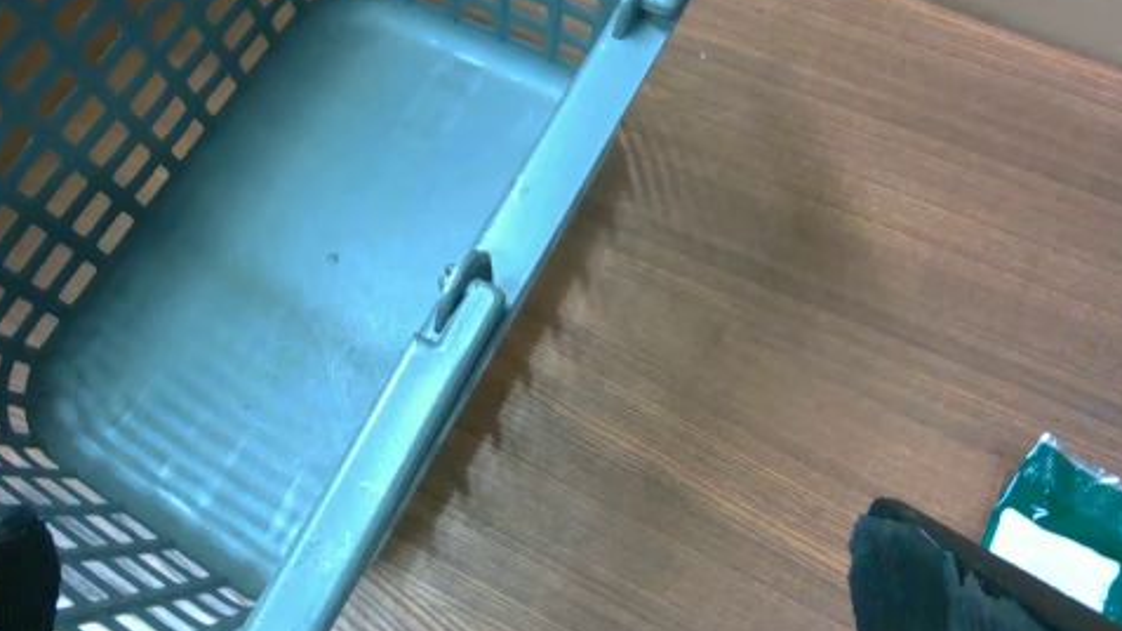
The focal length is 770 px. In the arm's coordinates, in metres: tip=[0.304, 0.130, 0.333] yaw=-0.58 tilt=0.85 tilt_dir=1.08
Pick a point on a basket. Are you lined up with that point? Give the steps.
Basket: pixel (163, 111)
Where the gripper would land if lowered straight down: (518, 580)
Error right in the picture ~ -0.201 m
Error up in the picture ~ 0.254 m
Picture right, in the arm's axes = (cos(yaw), sin(yaw)) = (cos(-0.58), sin(-0.58)) = (0.836, -0.548)
Picture up, in the arm's axes = (-sin(yaw), cos(yaw)) = (0.548, 0.836)
Move = error right * picture right + error up * picture up = -0.201 * (0.836, -0.548) + 0.254 * (0.548, 0.836) = (-0.029, 0.322) m
Target = tip + move = (0.304, 0.130) + (-0.029, 0.322) = (0.275, 0.452) m
Distance to move = sqrt((-0.029)**2 + 0.322**2) = 0.323 m
Lined up (within 0.02 m)? 0.323 >= 0.02, so no
